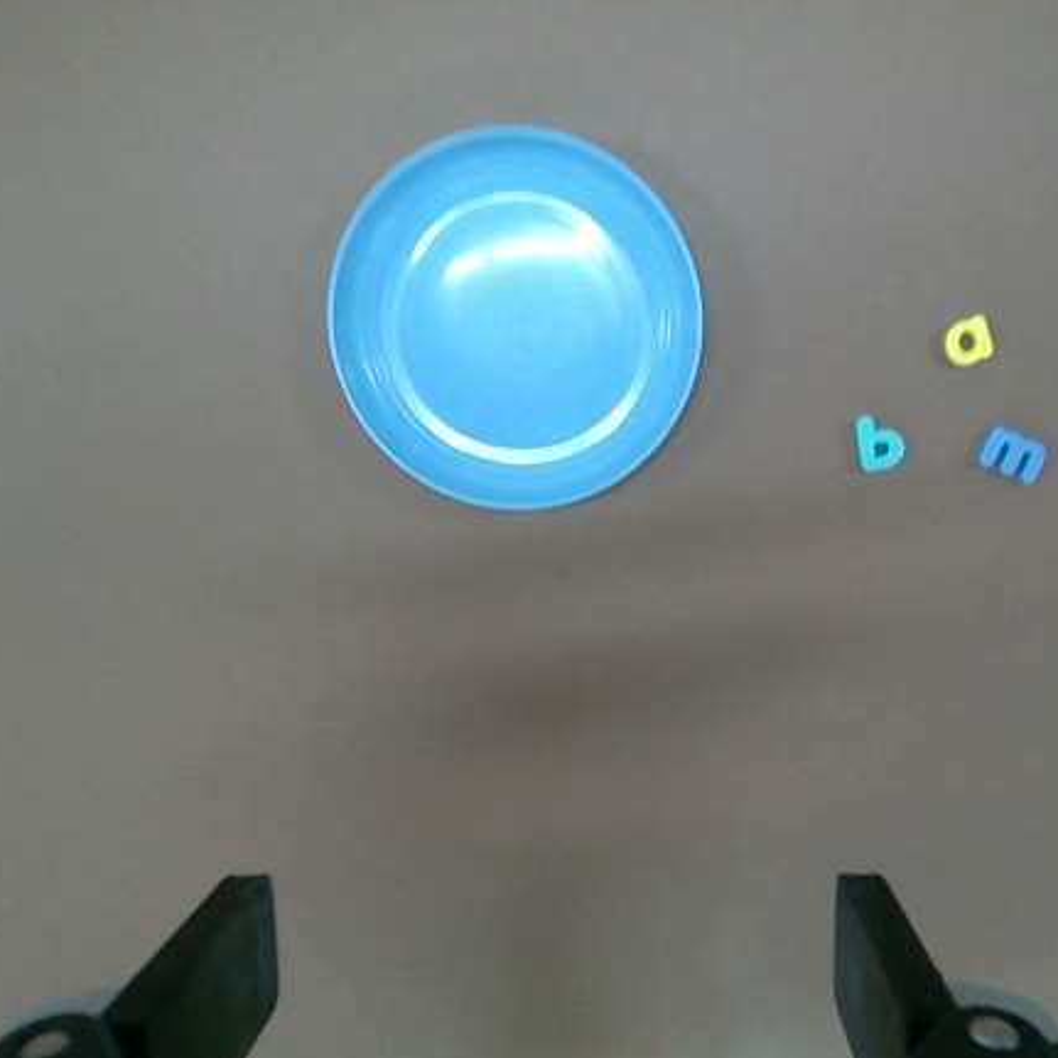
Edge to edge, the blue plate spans 19.7 cm.
